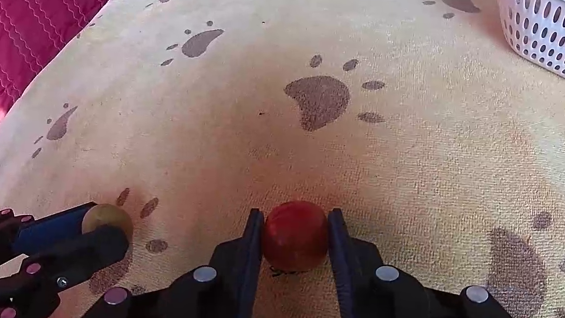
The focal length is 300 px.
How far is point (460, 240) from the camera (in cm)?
11.2
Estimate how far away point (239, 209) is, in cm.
14.6
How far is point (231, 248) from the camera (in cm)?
9.5
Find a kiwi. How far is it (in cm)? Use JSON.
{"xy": [102, 215], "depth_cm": 12.0}
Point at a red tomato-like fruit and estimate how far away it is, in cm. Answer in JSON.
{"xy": [295, 240], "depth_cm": 10.7}
